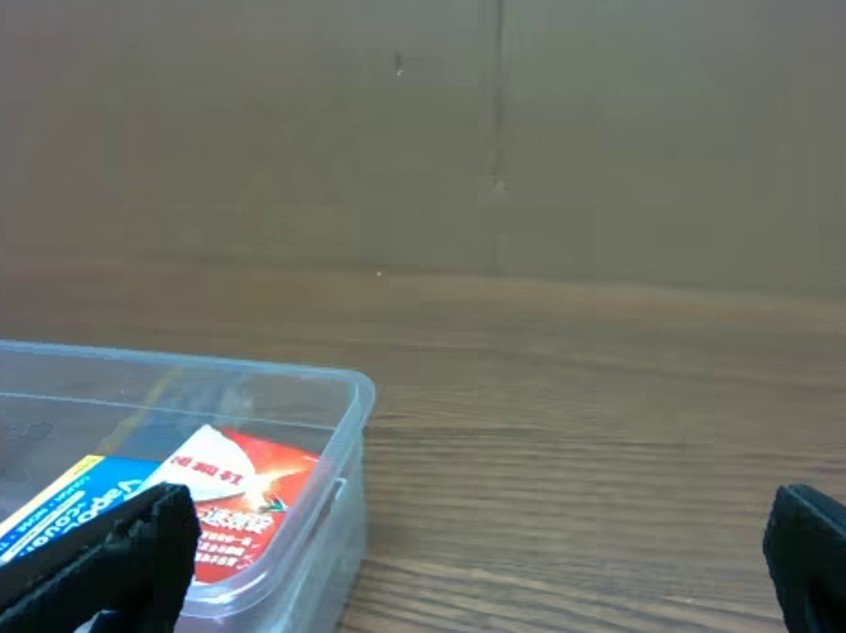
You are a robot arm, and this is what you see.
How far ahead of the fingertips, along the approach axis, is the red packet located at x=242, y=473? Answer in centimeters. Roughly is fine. 14cm.
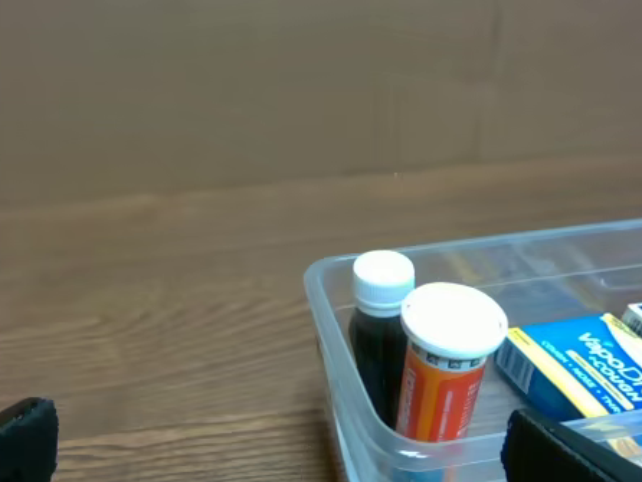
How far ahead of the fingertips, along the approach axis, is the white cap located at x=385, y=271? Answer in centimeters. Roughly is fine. 13cm.
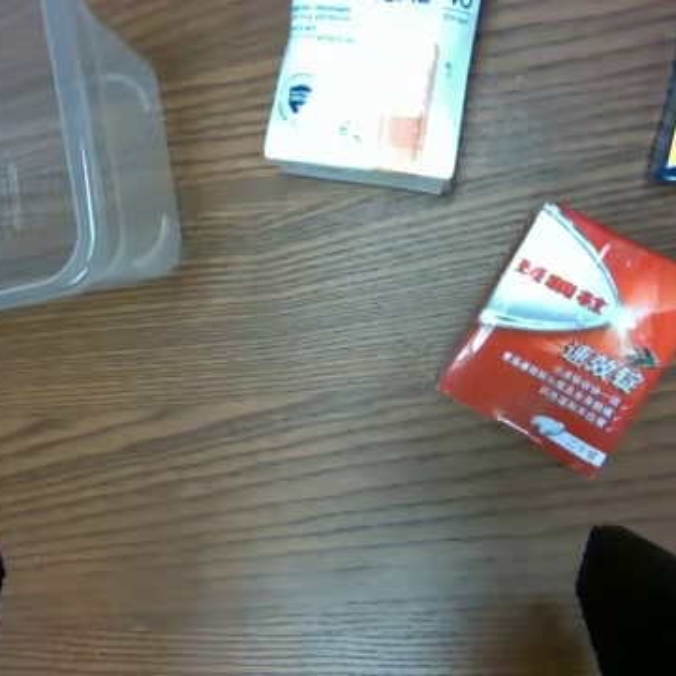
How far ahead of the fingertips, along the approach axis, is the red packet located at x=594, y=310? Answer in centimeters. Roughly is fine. 15cm.
